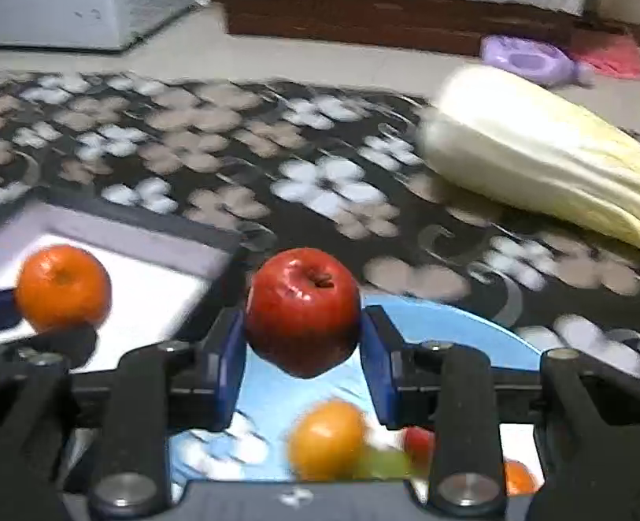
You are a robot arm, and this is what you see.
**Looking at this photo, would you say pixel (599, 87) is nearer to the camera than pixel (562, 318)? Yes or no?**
No

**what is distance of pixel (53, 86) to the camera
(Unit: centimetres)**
Maybe 59.6 cm.

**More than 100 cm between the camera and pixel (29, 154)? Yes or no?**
No

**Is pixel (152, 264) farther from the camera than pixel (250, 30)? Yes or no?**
No

